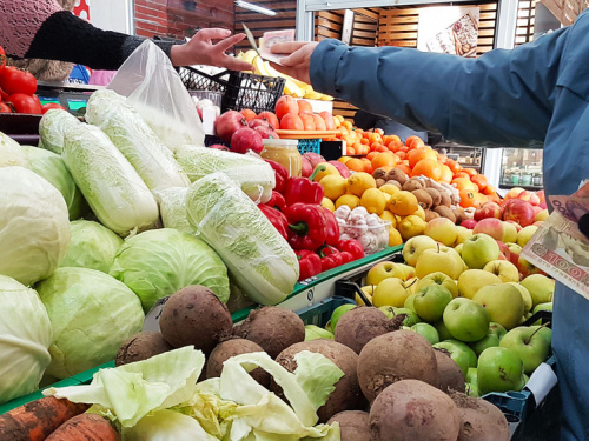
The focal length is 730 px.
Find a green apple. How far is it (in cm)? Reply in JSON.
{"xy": [501, 303], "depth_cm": 122.8}
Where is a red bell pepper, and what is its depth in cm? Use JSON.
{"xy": [305, 226], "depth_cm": 148.6}
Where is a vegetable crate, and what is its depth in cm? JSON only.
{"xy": [237, 88], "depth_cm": 221.1}
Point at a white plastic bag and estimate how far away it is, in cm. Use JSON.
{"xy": [159, 97], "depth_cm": 151.1}
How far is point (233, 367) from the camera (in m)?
0.867
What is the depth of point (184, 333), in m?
0.926
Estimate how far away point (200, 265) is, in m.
1.180
